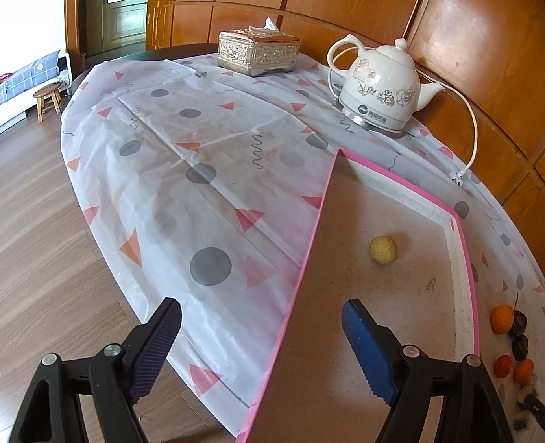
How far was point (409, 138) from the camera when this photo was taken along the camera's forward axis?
17.13 inches

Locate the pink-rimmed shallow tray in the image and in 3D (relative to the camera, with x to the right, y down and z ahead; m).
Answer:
(460, 244), at (0.225, 0.024, 0.224)

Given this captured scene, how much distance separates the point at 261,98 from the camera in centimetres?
37.1

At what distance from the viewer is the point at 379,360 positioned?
70 millimetres

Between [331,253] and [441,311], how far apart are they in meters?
0.14

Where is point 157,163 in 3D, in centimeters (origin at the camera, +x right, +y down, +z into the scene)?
(-11.7, -6.1, 22.4)

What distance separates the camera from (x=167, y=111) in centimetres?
30.1

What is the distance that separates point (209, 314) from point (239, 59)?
0.50 metres

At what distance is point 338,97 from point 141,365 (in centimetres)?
51.2

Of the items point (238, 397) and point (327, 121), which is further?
point (327, 121)

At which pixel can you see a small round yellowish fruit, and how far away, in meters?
(382, 250), 0.192 meters

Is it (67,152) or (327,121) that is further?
(327,121)

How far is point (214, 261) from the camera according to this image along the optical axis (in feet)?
0.57

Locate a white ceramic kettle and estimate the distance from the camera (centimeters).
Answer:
(379, 86), 34.2 centimeters

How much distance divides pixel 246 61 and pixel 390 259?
1.527 feet

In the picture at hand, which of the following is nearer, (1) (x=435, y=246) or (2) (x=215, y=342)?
(2) (x=215, y=342)

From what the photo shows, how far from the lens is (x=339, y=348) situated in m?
0.15

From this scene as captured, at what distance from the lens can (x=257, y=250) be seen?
188 millimetres

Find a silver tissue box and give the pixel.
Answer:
(258, 51)

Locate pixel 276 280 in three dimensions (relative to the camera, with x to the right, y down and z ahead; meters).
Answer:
(0.003, 0.043, 0.175)

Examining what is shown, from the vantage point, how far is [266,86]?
0.41 m
